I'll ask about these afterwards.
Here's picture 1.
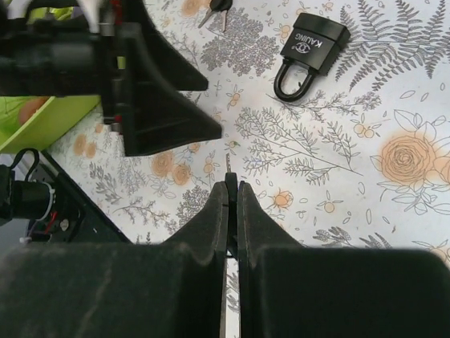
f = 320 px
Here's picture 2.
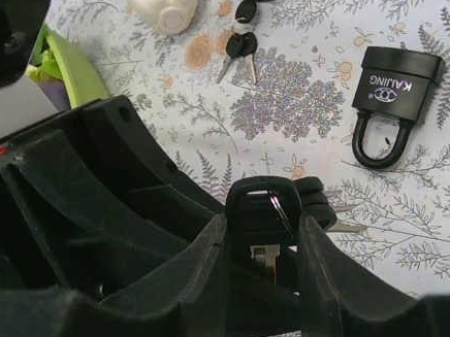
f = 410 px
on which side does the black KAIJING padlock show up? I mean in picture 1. Right.
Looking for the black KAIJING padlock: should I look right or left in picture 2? Right.
